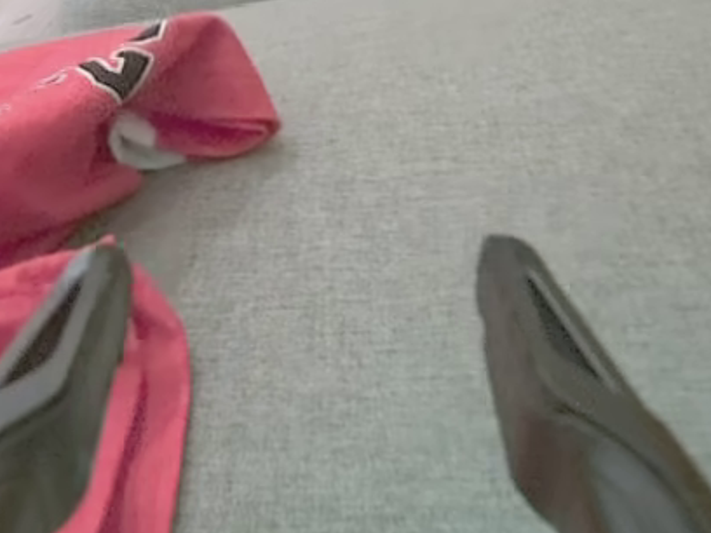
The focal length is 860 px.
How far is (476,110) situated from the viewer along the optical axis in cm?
24.9

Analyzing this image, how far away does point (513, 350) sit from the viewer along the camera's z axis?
0.093m

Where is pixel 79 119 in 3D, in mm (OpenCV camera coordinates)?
(-67, -36, 202)

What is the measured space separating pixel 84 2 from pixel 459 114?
14.77 inches

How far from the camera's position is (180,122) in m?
0.248

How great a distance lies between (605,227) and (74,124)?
0.421ft

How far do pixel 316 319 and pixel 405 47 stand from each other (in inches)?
5.21

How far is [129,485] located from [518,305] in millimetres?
100

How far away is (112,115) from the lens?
0.715ft

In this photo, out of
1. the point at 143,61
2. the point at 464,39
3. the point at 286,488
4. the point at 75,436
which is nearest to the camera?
the point at 75,436

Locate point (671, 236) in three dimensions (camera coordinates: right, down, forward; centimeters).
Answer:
(7.1, -0.7, 19.9)

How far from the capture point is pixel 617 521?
7.4cm

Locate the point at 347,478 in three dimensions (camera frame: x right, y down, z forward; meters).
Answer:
(-0.002, 0.039, 0.164)

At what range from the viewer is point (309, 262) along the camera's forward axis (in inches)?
8.19

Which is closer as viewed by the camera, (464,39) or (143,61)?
(143,61)

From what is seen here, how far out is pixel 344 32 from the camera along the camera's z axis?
0.311 meters

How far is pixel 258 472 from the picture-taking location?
0.168 meters

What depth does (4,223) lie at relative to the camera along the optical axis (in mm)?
196

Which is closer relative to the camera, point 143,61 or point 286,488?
point 286,488

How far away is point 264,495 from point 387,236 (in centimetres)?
7.4

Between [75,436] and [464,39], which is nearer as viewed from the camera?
[75,436]

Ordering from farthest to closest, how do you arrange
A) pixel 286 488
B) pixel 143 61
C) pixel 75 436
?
pixel 143 61 > pixel 286 488 > pixel 75 436

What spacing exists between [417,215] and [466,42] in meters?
0.099
